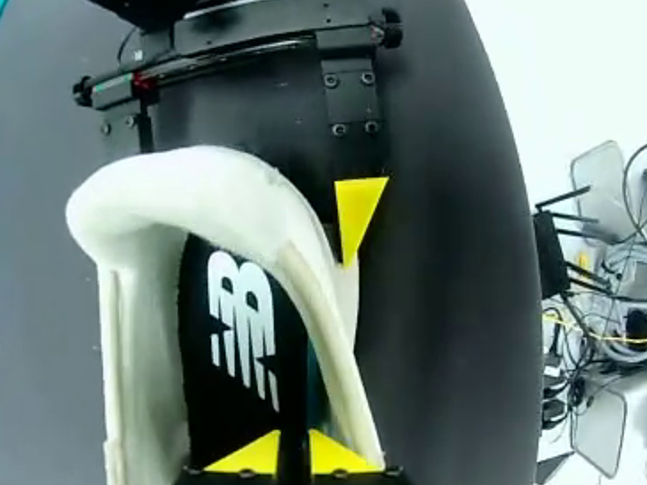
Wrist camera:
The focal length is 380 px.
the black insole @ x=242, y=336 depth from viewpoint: 115 millimetres
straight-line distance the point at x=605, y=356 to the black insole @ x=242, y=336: 997 millimetres
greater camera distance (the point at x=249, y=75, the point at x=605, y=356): the point at x=605, y=356
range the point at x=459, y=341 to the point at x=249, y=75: 179 millimetres
